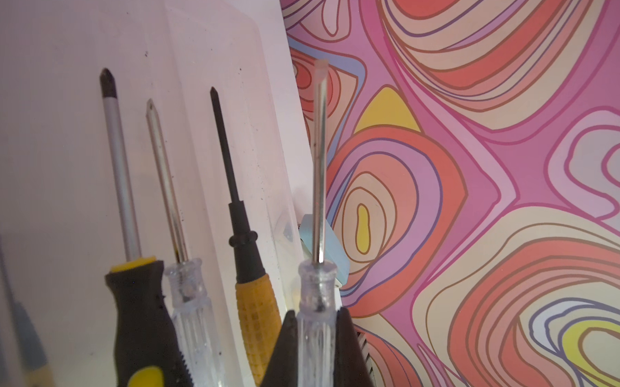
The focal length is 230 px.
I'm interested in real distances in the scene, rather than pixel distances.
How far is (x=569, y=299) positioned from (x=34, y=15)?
2.020 feet

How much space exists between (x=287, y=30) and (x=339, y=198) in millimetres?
361

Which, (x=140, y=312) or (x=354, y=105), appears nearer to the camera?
(x=140, y=312)

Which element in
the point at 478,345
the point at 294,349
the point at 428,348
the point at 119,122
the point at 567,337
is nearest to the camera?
the point at 294,349

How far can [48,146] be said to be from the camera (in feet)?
0.522

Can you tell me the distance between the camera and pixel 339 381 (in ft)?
0.200

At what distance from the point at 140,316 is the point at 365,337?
51.2 centimetres

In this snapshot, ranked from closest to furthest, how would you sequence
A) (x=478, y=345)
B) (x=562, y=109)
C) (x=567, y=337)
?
(x=562, y=109) → (x=567, y=337) → (x=478, y=345)

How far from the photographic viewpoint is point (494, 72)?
32.2cm

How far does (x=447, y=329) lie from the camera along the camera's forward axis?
401 millimetres

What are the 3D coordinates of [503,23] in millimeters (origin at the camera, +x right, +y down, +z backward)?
(259, -213, -311)

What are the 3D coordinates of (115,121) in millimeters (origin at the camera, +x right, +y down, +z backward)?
(-80, -28, -95)

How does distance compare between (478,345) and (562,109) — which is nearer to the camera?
(562,109)

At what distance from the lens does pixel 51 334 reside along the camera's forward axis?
0.147m

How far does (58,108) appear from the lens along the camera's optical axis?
0.166 meters

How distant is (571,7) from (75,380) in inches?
22.86

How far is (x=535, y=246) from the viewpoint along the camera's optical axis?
322mm

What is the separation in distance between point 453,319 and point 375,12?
0.509m

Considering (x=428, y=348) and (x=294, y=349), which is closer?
(x=294, y=349)

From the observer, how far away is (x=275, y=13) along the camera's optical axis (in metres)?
0.404

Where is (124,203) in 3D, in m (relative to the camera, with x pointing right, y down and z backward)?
(-0.074, 0.004, -0.092)

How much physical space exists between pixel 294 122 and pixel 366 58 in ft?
0.563

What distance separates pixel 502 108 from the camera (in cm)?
32.2
